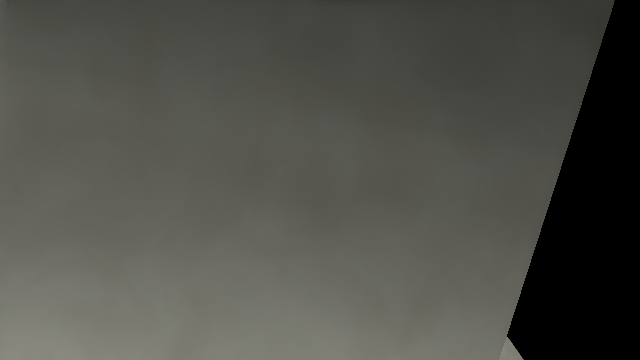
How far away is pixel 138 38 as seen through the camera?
1.684 metres

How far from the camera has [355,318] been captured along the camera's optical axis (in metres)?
2.034

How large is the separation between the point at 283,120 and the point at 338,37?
1.092ft

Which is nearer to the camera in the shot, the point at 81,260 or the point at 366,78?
the point at 366,78

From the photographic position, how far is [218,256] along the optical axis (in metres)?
1.922

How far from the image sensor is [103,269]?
75.12 inches

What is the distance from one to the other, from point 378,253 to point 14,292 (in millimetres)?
1351

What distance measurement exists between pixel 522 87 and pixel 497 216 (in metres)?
0.480

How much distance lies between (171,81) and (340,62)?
56.6 cm

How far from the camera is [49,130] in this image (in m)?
1.751

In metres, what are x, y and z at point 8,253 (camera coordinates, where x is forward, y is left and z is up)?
(1.867, 1.118, -0.264)

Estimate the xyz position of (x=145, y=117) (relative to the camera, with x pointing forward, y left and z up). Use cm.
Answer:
(175.8, 58.9, 21.1)

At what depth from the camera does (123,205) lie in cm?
184.3

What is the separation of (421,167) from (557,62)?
0.584 metres

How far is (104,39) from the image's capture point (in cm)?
167.8

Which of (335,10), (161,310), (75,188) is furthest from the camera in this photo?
(161,310)

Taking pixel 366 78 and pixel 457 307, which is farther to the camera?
pixel 457 307

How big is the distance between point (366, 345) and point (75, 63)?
1.478m

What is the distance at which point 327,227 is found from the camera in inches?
75.43

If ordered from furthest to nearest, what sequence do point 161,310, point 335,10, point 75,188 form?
point 161,310, point 75,188, point 335,10

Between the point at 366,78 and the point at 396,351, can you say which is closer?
the point at 366,78

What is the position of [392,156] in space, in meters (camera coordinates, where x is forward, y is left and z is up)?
(1.853, -0.258, 0.084)

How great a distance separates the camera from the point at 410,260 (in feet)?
6.484
